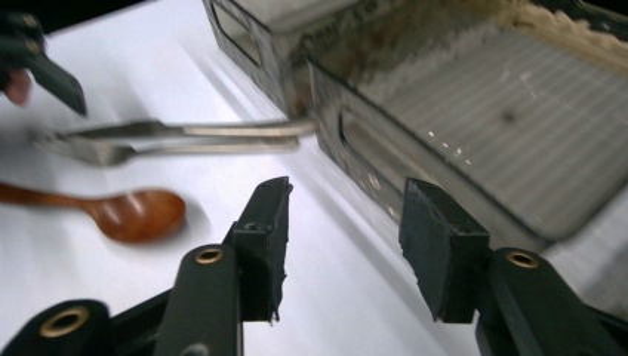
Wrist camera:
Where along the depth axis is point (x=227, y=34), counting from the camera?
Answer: It's roughly 11.2 in from the lens.
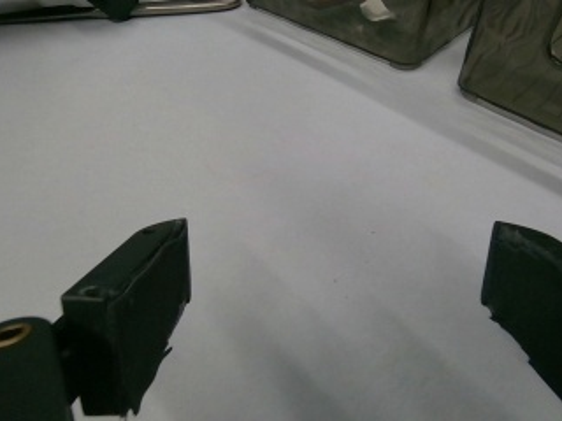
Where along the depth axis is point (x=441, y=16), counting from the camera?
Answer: It's roughly 7.8 in from the lens.
